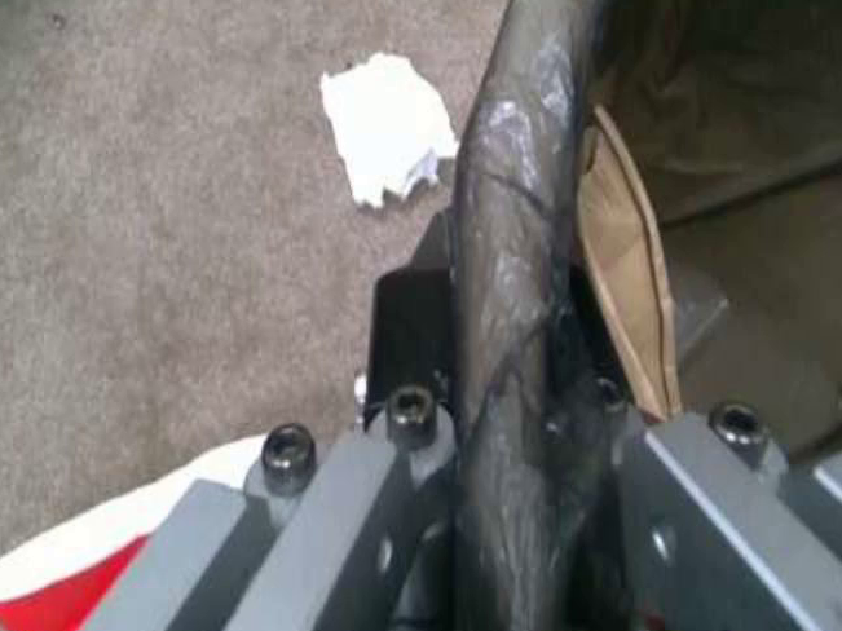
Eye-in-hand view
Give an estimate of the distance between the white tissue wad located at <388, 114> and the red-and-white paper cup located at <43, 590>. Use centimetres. Around 32.8 cm.
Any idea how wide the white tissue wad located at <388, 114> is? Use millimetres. Close to 91 mm.
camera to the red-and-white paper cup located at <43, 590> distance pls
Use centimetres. Estimated at 30.7 cm.
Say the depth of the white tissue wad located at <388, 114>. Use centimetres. I'd estimate 50.8 cm.
